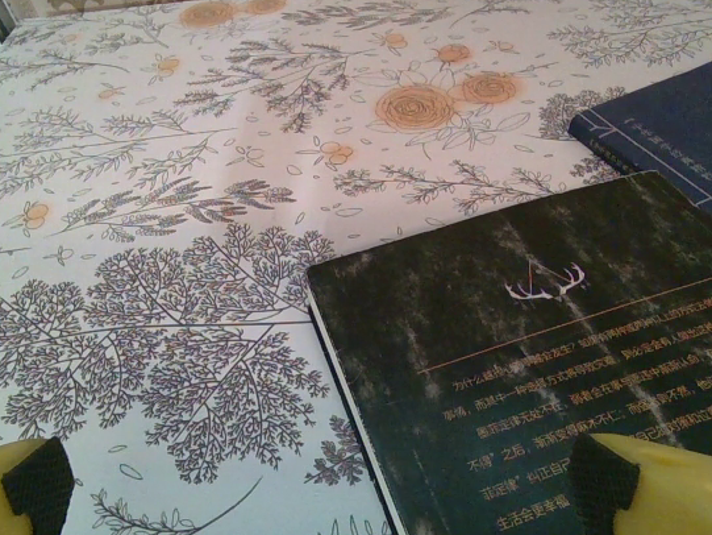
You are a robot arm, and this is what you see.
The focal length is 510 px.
Question: If the black book @ [515, 378] and the navy book @ [666, 135] got mixed up and traded places, where would the navy book @ [666, 135] sit relative to the black book @ [515, 378] afterward, left or right?
Answer: left

Question: If the navy book @ [666, 135] and the black book @ [515, 378] were swept rightward together in the camera's view, which of the black book @ [515, 378] or the navy book @ [666, 135] would be at the back, liable to be bumped from behind?
Answer: the black book

Question: To get the navy book @ [666, 135] sharp after focusing on the black book @ [515, 378], would the focus have to move closer in?
Answer: no

Question: Relative to the black book @ [515, 378], does the navy book @ [666, 135] belong to the background or the foreground of the shot?
Answer: the background

